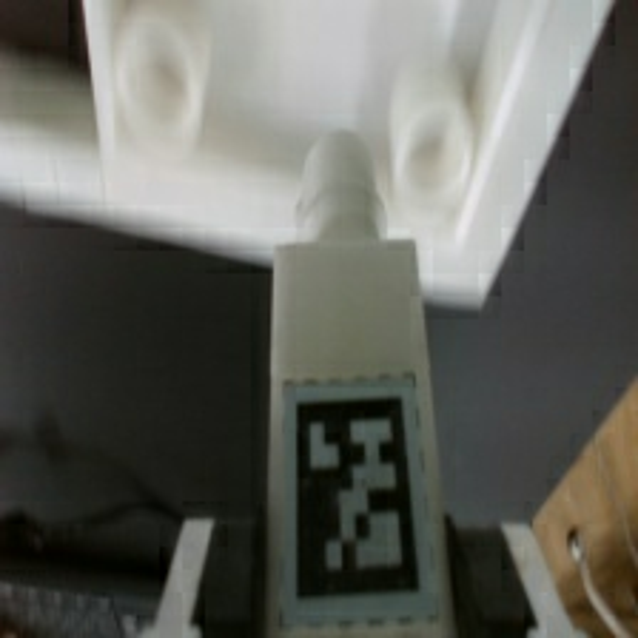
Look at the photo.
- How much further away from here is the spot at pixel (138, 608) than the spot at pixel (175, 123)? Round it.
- Roughly 23 cm.
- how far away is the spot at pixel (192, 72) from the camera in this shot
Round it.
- I'd estimate 19 cm.
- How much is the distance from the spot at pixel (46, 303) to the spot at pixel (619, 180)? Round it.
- Somewhere around 32 cm.
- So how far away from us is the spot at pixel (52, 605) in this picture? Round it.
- Somewhere near 41 cm.
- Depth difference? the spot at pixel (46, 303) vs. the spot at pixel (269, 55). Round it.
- It's 7 cm deeper.
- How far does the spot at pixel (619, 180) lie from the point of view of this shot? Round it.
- It's 23 cm away.
